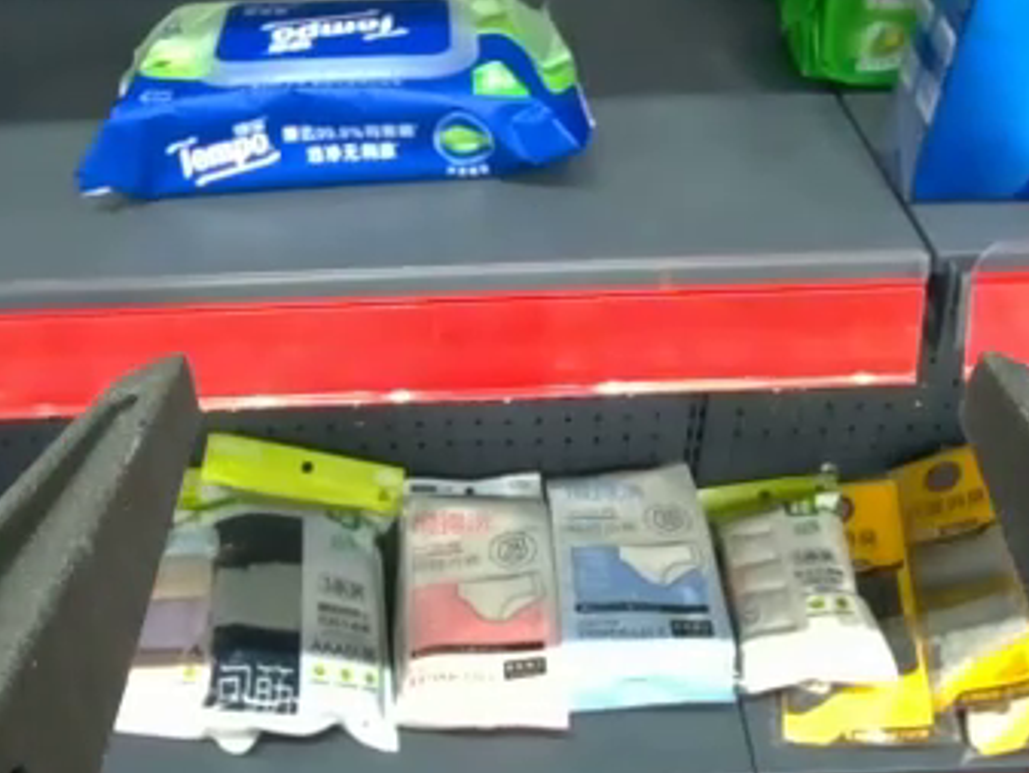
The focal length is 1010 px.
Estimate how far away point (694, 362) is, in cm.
36.5
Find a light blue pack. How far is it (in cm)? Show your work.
Location: (322, 90)
Edges: (118, 104), (575, 74)
Size in pixels = sqrt((575 - 118)^2 + (104 - 74)^2) = 458 px
Real size: about 18.1 cm
Depth = focal length * real size / size in pixels = 1010 * 18.1 / 458 = 39.9 cm
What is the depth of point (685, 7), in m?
0.557
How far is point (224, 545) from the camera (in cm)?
73.3
